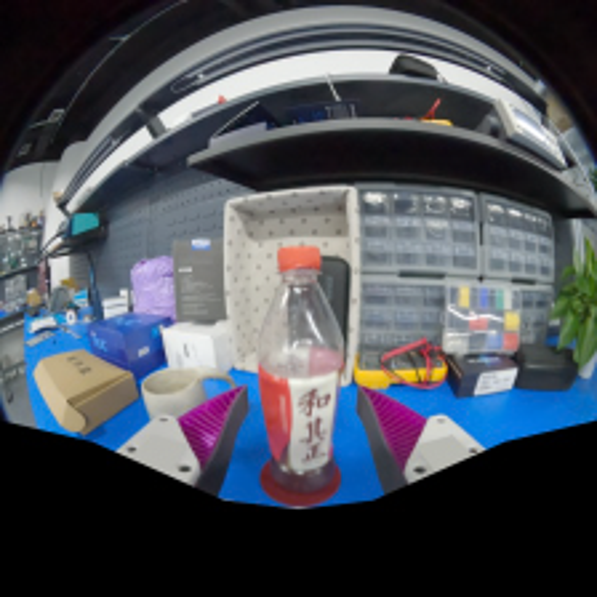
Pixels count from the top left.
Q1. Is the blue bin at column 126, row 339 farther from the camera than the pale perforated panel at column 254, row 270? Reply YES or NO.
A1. NO

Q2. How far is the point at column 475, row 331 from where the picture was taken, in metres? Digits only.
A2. 0.351

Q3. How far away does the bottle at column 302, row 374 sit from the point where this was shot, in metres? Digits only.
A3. 0.128

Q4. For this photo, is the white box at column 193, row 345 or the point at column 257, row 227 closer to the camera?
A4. white box at column 193, row 345

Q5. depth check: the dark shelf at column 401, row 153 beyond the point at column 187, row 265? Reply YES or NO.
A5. NO

